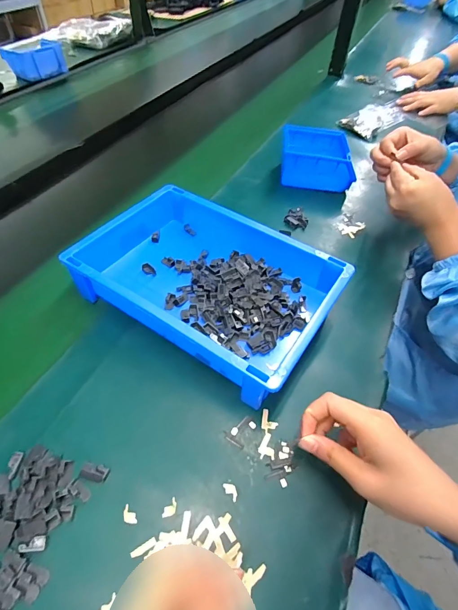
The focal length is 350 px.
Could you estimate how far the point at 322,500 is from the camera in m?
0.33

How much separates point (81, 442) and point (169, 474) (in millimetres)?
93

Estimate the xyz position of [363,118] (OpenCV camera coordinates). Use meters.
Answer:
(0.323, -0.449, 0.836)

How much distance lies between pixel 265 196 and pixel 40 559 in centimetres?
58.2

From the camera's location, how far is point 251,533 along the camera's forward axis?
31.1 cm

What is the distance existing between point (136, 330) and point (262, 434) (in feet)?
0.64

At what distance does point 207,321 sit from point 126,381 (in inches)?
4.55

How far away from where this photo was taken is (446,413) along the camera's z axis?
24.96 inches

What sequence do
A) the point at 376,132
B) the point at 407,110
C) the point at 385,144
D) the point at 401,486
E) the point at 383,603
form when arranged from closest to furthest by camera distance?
the point at 401,486, the point at 383,603, the point at 385,144, the point at 376,132, the point at 407,110

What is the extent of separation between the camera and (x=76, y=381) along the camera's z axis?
38.5cm

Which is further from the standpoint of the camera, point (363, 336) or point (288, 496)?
point (363, 336)

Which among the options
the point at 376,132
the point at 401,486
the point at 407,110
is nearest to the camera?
the point at 401,486

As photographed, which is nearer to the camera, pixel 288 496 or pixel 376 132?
pixel 288 496

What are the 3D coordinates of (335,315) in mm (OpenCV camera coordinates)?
(150, 15, 488)

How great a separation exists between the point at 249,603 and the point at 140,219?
0.45 metres

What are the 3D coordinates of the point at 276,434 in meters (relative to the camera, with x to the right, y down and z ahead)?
(0.050, 0.137, 0.365)

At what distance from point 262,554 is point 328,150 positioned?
25.44 inches

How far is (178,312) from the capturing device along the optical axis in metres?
0.44

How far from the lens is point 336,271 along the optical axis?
44.4 centimetres

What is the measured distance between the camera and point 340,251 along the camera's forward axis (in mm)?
565

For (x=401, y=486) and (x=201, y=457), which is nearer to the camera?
(x=401, y=486)

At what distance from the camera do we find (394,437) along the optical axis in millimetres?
285

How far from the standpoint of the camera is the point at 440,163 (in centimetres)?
55.9
